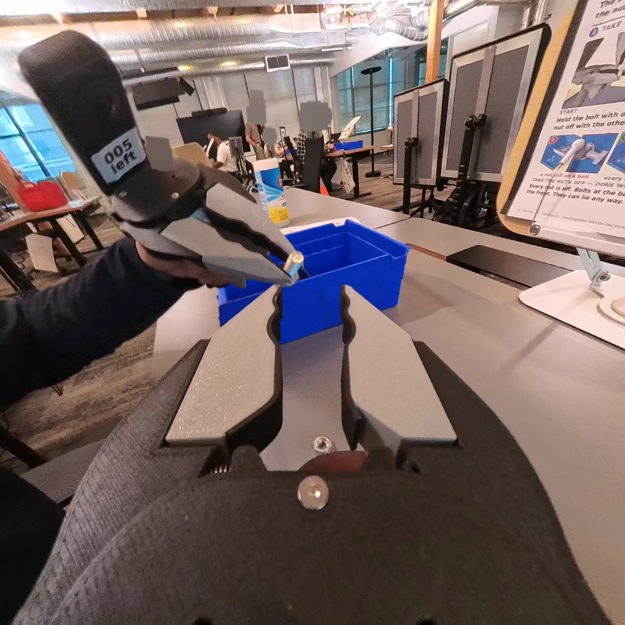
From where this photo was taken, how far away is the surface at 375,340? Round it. 4 inches
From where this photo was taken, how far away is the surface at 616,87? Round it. 10 inches
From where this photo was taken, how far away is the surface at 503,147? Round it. 28 inches
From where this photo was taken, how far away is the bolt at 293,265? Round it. 7 inches
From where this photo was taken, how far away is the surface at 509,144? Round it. 27 inches
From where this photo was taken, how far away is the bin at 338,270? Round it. 14 inches
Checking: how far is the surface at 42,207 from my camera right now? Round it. 130 inches
